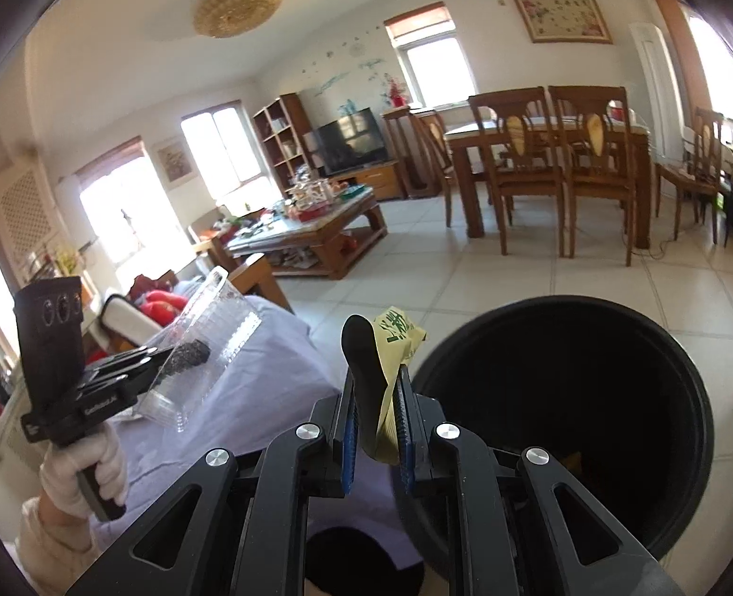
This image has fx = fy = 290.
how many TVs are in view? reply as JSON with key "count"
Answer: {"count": 1}
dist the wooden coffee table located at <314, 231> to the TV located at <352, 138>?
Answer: They're about 2.25m apart.
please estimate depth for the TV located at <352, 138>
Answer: The camera is 3.52m from the TV located at <352, 138>.
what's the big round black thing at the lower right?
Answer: It's a black bin, seen from above with its open top showing.
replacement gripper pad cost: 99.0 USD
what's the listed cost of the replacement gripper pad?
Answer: The replacement gripper pad costs 99.0 USD.
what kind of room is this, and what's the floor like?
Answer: It's a home living and dining area with a light tiled floor.
